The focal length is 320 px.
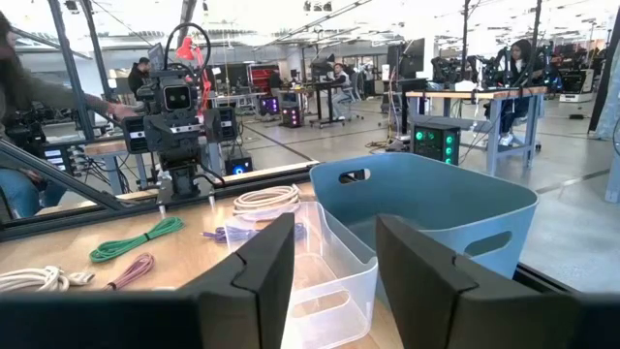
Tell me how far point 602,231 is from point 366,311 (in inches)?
99.89

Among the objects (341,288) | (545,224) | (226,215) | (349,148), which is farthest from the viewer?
(349,148)

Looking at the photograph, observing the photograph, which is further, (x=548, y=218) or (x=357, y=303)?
(x=548, y=218)

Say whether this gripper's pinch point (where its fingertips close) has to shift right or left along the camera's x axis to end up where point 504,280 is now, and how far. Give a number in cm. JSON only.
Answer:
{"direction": "right", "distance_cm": 2.9}

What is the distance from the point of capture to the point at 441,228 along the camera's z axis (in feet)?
1.56

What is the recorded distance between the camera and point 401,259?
8.4 centimetres

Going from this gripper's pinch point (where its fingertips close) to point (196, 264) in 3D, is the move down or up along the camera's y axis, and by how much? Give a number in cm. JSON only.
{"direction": "down", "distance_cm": 11.9}

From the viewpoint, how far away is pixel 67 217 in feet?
2.17

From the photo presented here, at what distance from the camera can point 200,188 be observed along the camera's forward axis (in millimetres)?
750

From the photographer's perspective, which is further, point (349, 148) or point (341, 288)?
point (349, 148)

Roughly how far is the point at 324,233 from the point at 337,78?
5038 millimetres

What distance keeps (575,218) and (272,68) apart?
4421 mm

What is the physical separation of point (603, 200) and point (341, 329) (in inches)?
122.64

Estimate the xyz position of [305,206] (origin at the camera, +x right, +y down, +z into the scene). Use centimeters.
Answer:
(-0.6, 5.0, 49.5)

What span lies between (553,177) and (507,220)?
3.33 metres

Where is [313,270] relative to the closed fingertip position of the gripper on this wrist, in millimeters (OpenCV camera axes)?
(-5, 116, 327)

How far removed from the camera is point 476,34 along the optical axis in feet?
13.37

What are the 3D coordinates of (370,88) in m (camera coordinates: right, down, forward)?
(1.037, -1.444, 5.323)

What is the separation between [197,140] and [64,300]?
22.96 inches

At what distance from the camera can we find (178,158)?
69.7 centimetres

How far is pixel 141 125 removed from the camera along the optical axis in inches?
20.95

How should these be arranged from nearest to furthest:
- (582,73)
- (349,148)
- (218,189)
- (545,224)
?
(218,189) → (545,224) → (349,148) → (582,73)

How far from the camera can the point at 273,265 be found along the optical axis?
7.0 centimetres

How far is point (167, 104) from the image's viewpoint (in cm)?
55.2

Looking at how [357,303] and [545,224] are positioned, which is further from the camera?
[545,224]

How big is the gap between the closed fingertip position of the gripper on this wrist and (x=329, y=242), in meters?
0.34

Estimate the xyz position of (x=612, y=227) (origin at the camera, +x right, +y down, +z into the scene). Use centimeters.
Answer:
(200.2, 35.3, 205.6)
